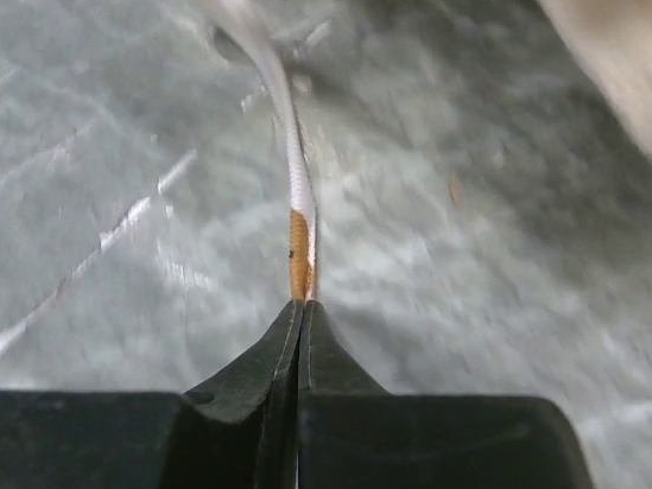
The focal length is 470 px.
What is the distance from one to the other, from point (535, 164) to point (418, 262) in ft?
0.163

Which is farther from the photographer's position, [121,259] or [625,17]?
[121,259]

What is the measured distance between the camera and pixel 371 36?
15.6 cm

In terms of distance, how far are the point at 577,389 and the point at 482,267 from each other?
50 mm

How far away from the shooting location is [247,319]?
0.507 ft

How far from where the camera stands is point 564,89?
15.3 centimetres

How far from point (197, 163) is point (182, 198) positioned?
0.013 meters

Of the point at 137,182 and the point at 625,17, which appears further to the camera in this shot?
the point at 137,182

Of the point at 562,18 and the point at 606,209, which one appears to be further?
the point at 606,209

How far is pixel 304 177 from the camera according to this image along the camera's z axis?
155mm

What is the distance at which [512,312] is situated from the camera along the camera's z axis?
0.151 m

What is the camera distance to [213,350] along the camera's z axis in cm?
15.5

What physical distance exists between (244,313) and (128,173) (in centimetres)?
6.2

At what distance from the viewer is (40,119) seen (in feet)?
0.526

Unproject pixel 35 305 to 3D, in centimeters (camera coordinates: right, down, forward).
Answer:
(-10.0, 2.1, 15.8)

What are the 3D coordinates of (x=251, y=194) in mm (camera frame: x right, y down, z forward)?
(-25, -17, 156)

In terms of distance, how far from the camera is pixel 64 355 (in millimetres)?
157

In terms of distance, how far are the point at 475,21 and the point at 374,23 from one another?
33 mm

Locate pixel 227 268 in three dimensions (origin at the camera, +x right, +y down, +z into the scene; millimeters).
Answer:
(-33, 8, 155)

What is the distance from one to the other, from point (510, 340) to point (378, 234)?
55 millimetres

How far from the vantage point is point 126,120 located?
0.521ft
